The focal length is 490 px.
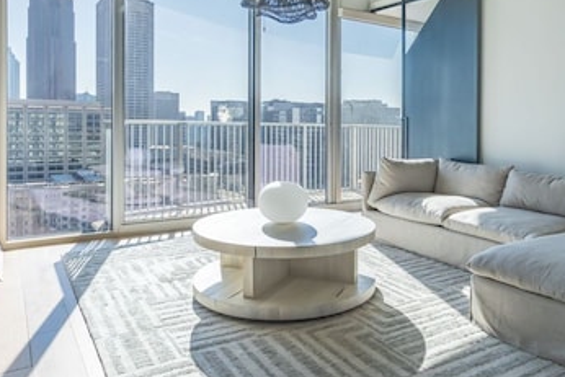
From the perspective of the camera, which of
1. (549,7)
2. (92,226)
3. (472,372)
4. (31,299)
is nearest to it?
(472,372)

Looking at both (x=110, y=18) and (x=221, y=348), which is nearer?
(x=221, y=348)

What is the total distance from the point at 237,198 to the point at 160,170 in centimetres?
85

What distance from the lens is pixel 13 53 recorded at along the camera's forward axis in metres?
4.11

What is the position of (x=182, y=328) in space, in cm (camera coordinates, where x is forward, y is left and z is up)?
(269, 49, -70)

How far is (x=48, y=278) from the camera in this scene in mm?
3575

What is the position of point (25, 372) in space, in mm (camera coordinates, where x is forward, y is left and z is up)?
(2346, 1074, -770)

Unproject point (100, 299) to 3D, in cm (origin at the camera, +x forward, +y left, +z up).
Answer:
(313, 104, -63)

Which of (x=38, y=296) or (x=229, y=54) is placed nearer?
(x=38, y=296)

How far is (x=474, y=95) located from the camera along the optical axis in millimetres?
4564

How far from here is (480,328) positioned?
2543mm

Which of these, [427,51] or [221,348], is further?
[427,51]

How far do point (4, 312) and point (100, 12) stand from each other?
104 inches

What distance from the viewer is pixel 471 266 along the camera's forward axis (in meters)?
2.54

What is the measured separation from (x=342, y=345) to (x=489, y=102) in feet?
10.1

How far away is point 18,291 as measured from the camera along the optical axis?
11.0ft

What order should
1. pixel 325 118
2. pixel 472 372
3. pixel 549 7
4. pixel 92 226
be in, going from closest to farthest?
1. pixel 472 372
2. pixel 549 7
3. pixel 92 226
4. pixel 325 118

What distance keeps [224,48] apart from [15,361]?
3.44 metres

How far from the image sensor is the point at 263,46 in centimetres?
519

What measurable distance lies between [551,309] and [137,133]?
3779 millimetres

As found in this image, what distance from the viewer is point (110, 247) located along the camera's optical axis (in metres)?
4.27

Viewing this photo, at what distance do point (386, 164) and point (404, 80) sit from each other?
4.66ft

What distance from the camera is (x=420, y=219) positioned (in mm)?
3891
